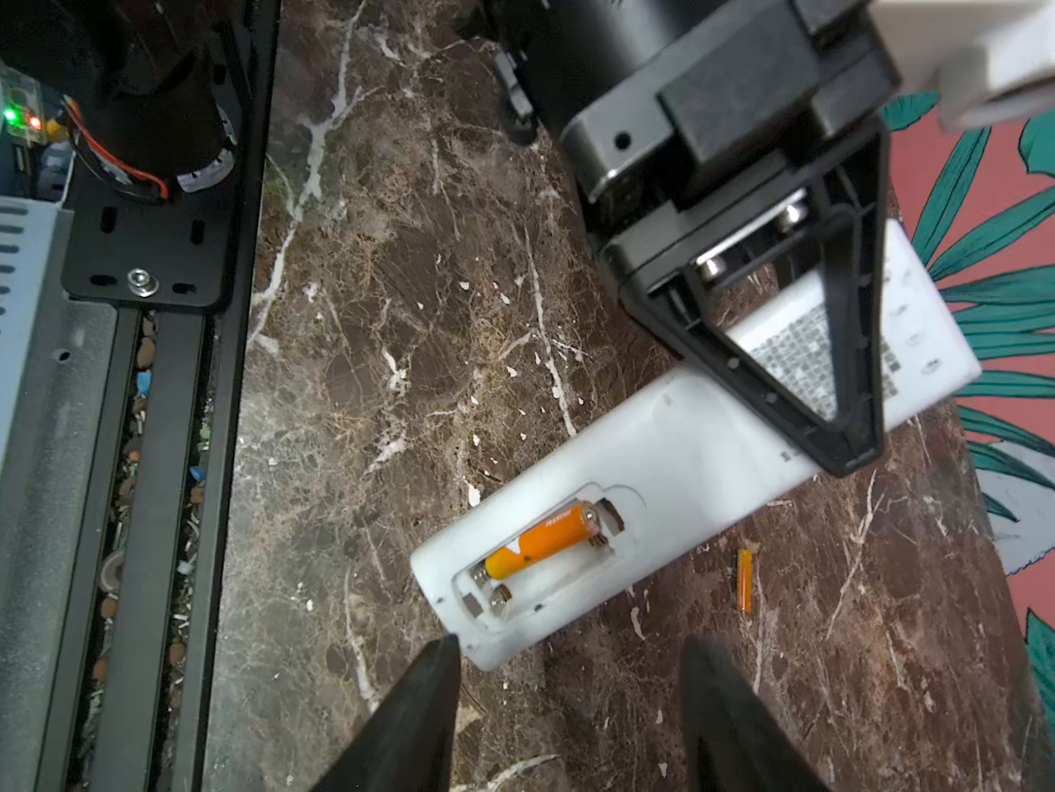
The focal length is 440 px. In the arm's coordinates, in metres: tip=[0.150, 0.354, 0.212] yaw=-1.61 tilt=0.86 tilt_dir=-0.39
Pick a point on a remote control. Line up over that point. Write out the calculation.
Remote control: at (664, 466)
Where the gripper would land: (491, 629)
Offset right in the image ≈ 0.039 m
Offset up in the image ≈ 0.046 m
Image right, in the arm's axes = (cos(yaw), sin(yaw)) = (cos(-1.61), sin(-1.61)) = (-0.039, -0.999)
Image up, in the arm's axes = (-sin(yaw), cos(yaw)) = (0.999, -0.039)
Move = offset right · image right + offset up · image up = 0.039 · (-0.039, -0.999) + 0.046 · (0.999, -0.039) = (0.044, -0.041) m
New position = tip + move = (0.150, 0.354) + (0.044, -0.041) = (0.194, 0.313) m
Distance to move = √(0.044² + (-0.041)²) = 0.060 m
Lined up before moving (within 0.02 m)? 0.060 ≥ 0.02, so no
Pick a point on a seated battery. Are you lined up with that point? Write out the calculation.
Seated battery: at (541, 538)
Where the gripper would land: (491, 629)
Offset right in the image ≈ 0.010 m
Offset up in the image ≈ 0.026 m
Image right, in the arm's axes = (cos(yaw), sin(yaw)) = (cos(-1.61), sin(-1.61)) = (-0.039, -0.999)
Image up, in the arm's axes = (-sin(yaw), cos(yaw)) = (0.999, -0.039)
Move = offset right · image right + offset up · image up = 0.010 · (-0.039, -0.999) + 0.026 · (0.999, -0.039) = (0.026, -0.011) m
New position = tip + move = (0.150, 0.354) + (0.026, -0.011) = (0.176, 0.343) m
Distance to move = √(0.026² + (-0.011)²) = 0.028 m
Lined up (within 0.02 m)? 0.028 ≥ 0.02, so no
